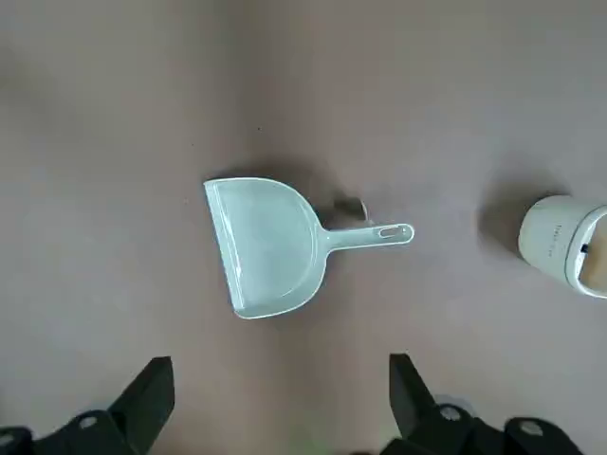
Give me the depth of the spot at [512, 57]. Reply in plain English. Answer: Estimated at 54.6 cm.
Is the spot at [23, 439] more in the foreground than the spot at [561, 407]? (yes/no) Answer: yes
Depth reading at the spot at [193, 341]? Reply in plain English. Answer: The depth is 63.2 cm.
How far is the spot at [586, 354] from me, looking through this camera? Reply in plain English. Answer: Its depth is about 68.1 cm.
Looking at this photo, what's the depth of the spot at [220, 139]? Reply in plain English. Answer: Approximately 55.4 cm.
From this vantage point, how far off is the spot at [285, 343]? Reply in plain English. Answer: I'd say 64.2 cm.
